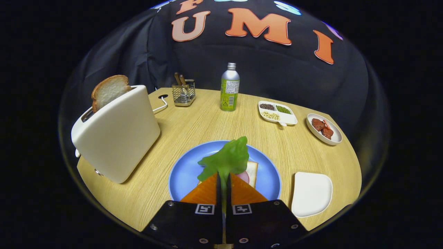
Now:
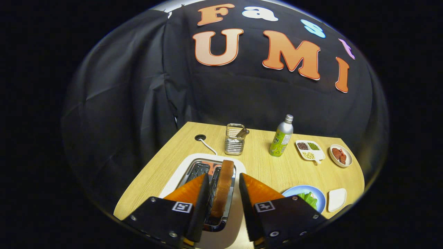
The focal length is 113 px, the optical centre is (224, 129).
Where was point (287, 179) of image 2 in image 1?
[228, 134]
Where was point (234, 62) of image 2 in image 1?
[201, 35]
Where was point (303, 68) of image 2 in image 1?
[269, 34]
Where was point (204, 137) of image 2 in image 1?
[166, 96]
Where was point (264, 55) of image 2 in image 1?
[227, 27]
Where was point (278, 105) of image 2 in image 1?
[245, 69]
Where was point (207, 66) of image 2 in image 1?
[181, 42]
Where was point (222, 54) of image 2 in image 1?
[192, 31]
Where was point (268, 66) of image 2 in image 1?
[231, 34]
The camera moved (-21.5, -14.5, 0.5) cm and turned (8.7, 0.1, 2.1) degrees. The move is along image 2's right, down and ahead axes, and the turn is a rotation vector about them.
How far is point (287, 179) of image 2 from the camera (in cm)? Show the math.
Same point in image 1: (228, 134)
Lens distortion: too large to triangulate
Depth by eye ≈ 32.1 cm
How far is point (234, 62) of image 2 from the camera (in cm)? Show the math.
Same point in image 1: (201, 35)
Lens distortion: too large to triangulate
Depth by eye ≈ 52.8 cm
